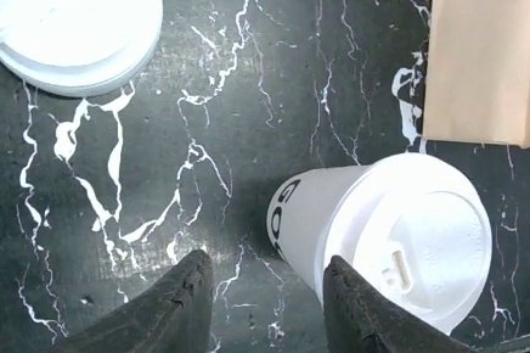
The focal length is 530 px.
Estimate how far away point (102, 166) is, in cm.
29.4
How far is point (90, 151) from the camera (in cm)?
29.1
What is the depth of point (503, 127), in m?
0.307
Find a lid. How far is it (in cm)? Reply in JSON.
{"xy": [77, 54], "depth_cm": 24.6}
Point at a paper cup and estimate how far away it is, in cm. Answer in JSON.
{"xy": [392, 213], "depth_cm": 22.5}
